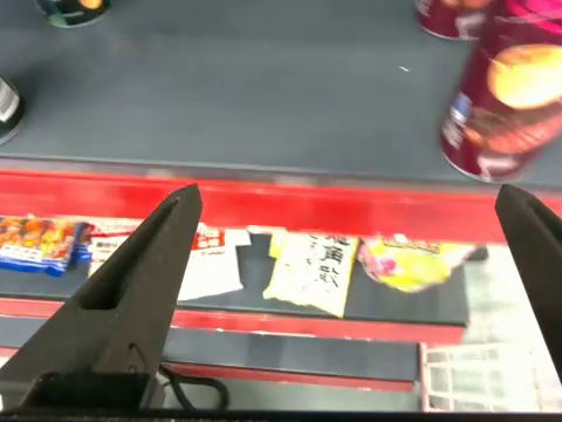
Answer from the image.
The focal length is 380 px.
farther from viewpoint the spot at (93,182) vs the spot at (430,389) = spot at (430,389)
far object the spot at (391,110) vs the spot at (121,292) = spot at (391,110)
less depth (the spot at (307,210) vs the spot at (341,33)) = spot at (307,210)
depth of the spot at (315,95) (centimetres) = 29
